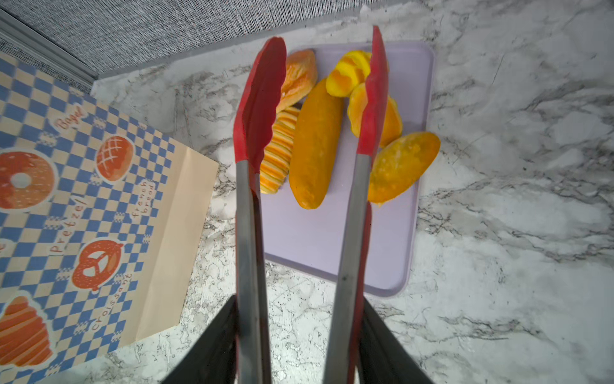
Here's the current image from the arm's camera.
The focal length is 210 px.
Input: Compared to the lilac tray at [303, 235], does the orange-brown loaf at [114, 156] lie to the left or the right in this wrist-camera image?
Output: left
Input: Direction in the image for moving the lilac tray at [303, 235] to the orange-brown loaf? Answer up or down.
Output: up
